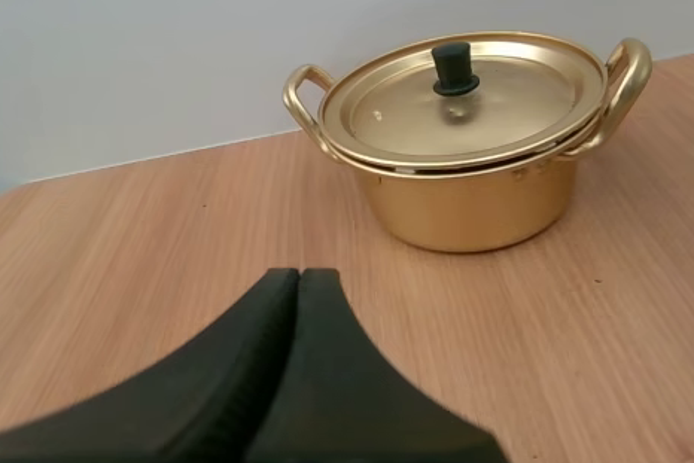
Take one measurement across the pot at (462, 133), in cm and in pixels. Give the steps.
Real size ≈ 12.2 cm
Opposite edges: (459, 36), (497, 247)
Size in the image = sqrt((497 - 459)^2 + (247 - 36)^2) = 214 px
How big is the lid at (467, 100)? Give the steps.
Real size ≈ 16.1 cm
Opposite edges: (320, 121), (605, 81)
Size in the image = sqrt((605 - 320)^2 + (121 - 81)^2) = 288 px
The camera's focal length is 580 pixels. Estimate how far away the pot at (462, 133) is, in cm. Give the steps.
Depth = focal length * real size / size in the image = 580 * 12.2 / 214 = 33.1 cm
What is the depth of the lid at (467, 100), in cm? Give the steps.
Depth = focal length * real size / size in the image = 580 * 16.1 / 288 = 32.4 cm
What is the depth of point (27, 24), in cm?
44.4
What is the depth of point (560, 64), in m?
0.350
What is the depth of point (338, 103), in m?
0.358
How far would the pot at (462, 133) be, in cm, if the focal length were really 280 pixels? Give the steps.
Depth = focal length * real size / size in the image = 280 * 12.2 / 214 = 16.0 cm
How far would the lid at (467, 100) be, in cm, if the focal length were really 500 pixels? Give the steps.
Depth = focal length * real size / size in the image = 500 * 16.1 / 288 = 28.0 cm
